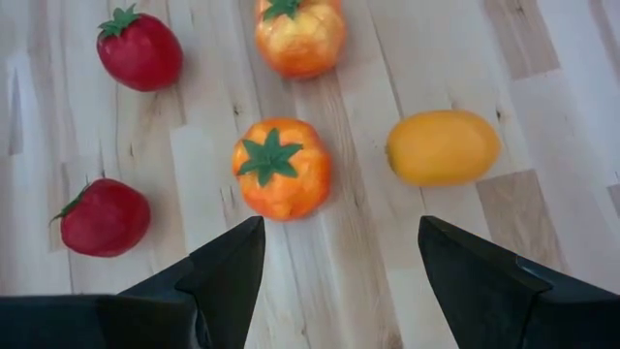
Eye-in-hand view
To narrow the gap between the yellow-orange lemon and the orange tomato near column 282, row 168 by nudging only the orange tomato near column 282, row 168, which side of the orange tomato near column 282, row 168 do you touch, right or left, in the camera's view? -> Left
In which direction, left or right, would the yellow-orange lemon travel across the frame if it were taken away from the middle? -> Right
